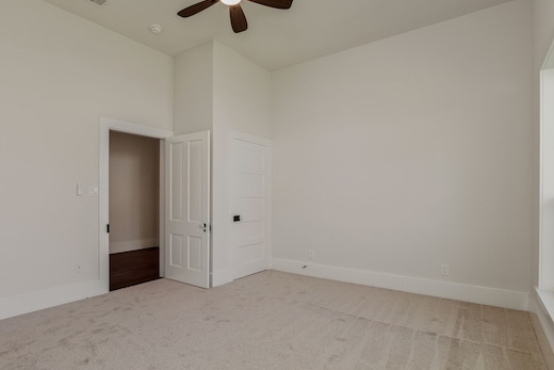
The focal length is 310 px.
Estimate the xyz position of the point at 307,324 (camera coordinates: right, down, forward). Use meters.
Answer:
(0.28, 1.33, 2.93)

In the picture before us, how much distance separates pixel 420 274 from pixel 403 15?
3.12 m

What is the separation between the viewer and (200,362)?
2192mm

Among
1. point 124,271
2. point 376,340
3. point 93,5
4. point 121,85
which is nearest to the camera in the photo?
point 376,340

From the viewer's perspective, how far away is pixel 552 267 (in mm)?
2786

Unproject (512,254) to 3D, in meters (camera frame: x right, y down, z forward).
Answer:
(2.52, 0.75, 3.52)

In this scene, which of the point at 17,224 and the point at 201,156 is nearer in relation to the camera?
the point at 17,224

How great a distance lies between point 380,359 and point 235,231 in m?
2.69

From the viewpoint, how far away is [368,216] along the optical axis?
14.4 feet

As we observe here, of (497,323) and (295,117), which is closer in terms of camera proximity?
(497,323)

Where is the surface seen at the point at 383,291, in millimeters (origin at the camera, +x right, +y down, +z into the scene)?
(1345, 1374, 4044)

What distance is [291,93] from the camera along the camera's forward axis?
17.0 feet

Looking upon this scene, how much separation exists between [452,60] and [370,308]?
10.0ft

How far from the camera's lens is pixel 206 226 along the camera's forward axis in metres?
4.11

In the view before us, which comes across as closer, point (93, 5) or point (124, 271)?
point (93, 5)

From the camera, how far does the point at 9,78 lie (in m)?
3.02

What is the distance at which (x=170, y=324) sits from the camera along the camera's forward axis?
2825mm

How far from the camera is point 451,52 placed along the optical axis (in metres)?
3.94

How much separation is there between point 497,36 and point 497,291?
2802 millimetres

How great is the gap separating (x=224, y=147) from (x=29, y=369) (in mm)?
3166

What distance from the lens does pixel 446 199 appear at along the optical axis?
3883 millimetres

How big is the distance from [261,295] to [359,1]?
139 inches

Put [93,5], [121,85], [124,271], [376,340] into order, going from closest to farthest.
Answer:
[376,340] → [93,5] → [121,85] → [124,271]
